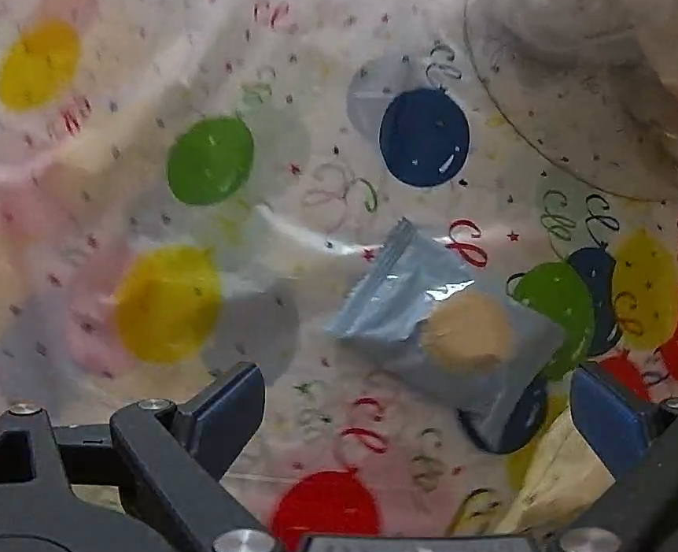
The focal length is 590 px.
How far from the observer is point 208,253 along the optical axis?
23.4cm

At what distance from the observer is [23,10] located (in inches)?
10.02

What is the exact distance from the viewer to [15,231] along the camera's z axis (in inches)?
8.85

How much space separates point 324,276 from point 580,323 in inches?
4.54

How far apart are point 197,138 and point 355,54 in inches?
3.42

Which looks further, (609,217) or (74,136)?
(609,217)

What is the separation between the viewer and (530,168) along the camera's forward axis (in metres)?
0.267

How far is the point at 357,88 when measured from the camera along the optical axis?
266 millimetres

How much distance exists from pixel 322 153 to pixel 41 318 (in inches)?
5.47

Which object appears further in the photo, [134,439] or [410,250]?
[410,250]

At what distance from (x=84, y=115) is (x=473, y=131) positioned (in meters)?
0.182

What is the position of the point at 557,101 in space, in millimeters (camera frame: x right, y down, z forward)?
(109, -88, 274)

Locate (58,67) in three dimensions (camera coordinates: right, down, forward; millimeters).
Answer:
(-138, -96, 248)

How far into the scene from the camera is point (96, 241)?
0.751 ft

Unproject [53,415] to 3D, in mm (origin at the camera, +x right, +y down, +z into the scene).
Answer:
(-113, 55, 207)

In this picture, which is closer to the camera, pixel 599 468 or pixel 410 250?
pixel 599 468

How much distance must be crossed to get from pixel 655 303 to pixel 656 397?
4.6 cm

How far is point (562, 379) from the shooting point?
23.9 cm

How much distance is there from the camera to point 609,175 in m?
0.270

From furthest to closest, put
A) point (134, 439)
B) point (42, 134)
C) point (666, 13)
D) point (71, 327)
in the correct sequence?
point (42, 134), point (71, 327), point (666, 13), point (134, 439)

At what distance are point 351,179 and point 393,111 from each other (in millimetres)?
41

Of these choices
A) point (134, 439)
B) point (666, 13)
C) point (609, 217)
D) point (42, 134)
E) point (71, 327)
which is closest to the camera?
point (134, 439)

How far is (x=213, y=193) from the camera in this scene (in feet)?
0.793
